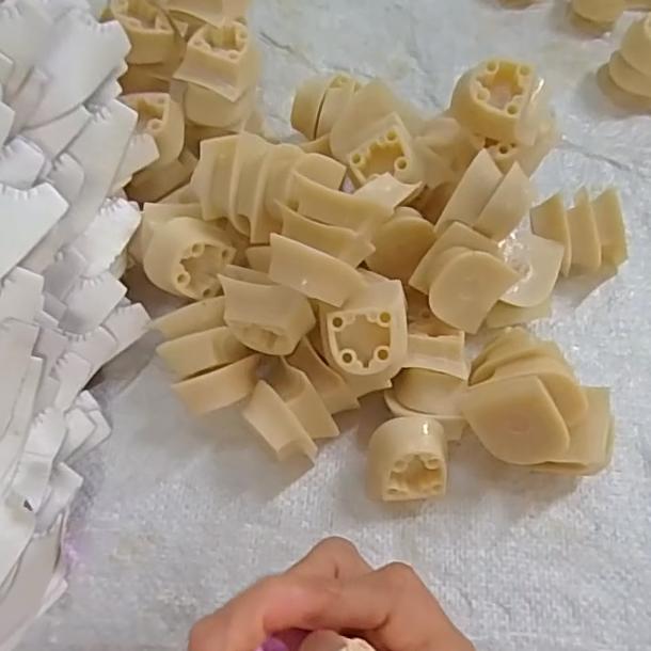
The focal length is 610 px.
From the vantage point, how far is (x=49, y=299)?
0.936 feet

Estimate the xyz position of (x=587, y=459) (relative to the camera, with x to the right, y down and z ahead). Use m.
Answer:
(0.123, 0.063, 0.285)

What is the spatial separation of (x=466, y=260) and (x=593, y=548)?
0.155 meters

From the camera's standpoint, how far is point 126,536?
0.289m

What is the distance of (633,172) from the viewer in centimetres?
40.1

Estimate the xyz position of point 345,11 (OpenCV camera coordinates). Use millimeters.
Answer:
(15, -235, 454)

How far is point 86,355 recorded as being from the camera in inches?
11.75

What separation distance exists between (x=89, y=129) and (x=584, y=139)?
1.031ft

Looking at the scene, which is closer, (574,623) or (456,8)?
(574,623)

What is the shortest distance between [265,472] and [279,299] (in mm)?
96

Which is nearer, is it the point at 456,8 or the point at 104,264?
the point at 104,264

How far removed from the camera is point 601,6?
17.67 inches

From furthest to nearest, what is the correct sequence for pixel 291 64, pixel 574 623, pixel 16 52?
pixel 291 64 > pixel 574 623 > pixel 16 52

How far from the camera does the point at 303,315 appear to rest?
268 millimetres

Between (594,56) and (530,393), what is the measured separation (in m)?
0.319

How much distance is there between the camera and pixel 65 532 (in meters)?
0.286

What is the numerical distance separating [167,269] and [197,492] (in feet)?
0.362

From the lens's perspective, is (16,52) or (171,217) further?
(171,217)

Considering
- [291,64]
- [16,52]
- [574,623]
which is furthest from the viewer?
[291,64]

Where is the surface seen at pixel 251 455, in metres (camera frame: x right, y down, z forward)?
(-0.038, 0.066, 0.309)

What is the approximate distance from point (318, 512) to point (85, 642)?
0.384 ft

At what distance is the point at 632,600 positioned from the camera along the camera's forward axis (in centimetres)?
28.9

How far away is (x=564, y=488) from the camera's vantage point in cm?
31.1
